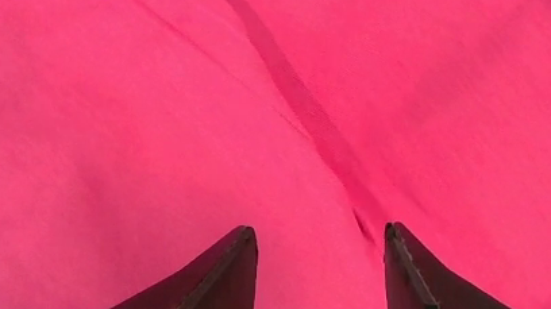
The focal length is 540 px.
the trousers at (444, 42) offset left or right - 0.06 m right.
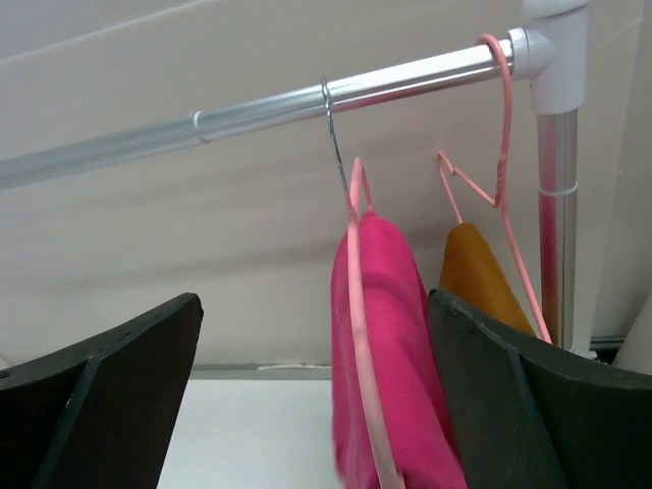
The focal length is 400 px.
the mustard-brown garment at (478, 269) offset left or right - 0.14 m right.
